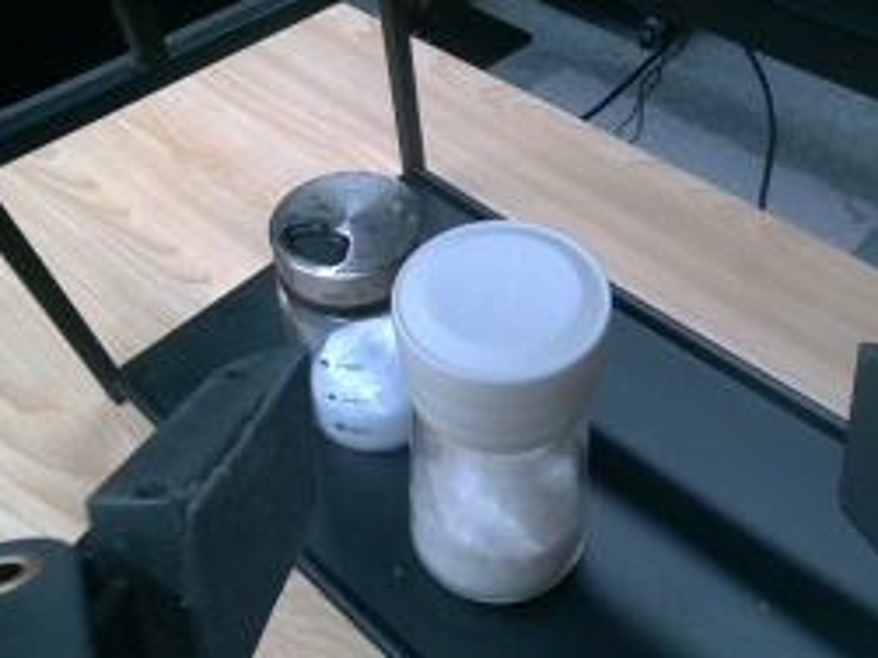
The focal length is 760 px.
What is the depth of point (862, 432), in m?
0.10
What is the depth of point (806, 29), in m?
0.23
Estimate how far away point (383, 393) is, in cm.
29.1
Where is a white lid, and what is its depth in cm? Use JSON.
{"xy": [501, 407], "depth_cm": 18.6}
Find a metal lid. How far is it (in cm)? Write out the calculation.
Location: (341, 274)
Edge pixels: (271, 239), (418, 239)
Size in the image = 418 - 271 = 147 px
True size: about 4.9 cm
Distance from the camera = focal length * true size / size in the image = 760 * 4.9 / 147 = 25.3 cm
